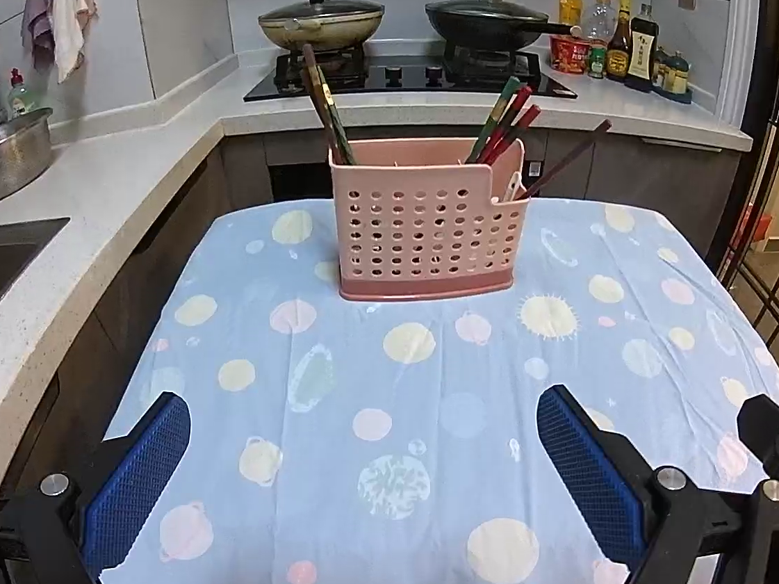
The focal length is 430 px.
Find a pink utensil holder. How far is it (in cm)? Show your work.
Location: (422, 226)
Edges: (337, 222), (524, 213)
Size in pixels = √((524 − 337)² + (222 − 213)²) = 187 px
Actual size ≈ 17.7 cm
Distance from the camera = focal length × actual size ÷ size in pixels = 430 × 17.7 ÷ 187 = 40.7 cm
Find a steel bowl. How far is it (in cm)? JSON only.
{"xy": [5, 158], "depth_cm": 57.5}
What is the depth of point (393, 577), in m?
0.218
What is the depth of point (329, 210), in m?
0.537
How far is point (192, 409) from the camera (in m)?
0.324
